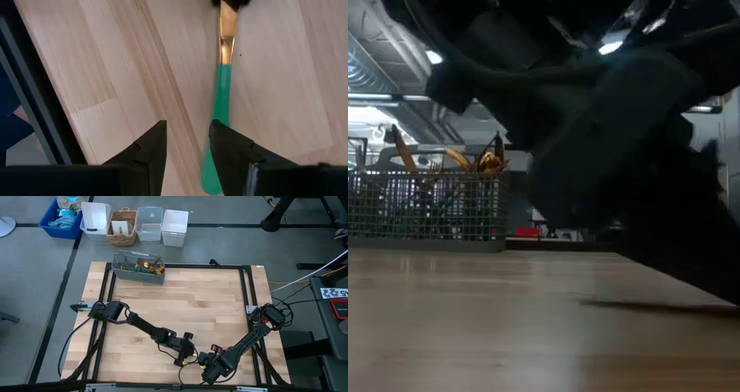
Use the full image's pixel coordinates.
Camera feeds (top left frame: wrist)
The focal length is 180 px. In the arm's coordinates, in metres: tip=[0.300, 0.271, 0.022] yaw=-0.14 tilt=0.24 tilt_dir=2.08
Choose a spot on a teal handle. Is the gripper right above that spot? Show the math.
Teal handle: at (220, 103)
Where the gripper would land: (192, 116)
Error right in the picture ≈ 0.020 m
Error up in the picture ≈ 0.011 m
Picture right, in the arm's axes = (cos(yaw), sin(yaw)) = (cos(-0.14), sin(-0.14)) = (0.990, -0.140)
Picture up, in the arm's axes = (-sin(yaw), cos(yaw)) = (0.140, 0.990)
Move = error right × picture right + error up × picture up = 0.020 × (0.990, -0.140) + 0.011 × (0.140, 0.990) = (0.021, 0.008) m
New position = tip + move = (0.300, 0.271) + (0.021, 0.008) = (0.321, 0.279) m
Distance to move = √(0.021² + 0.008²) = 0.022 m
Lined up (within 0.02 m)? 0.022 ≥ 0.02, so no
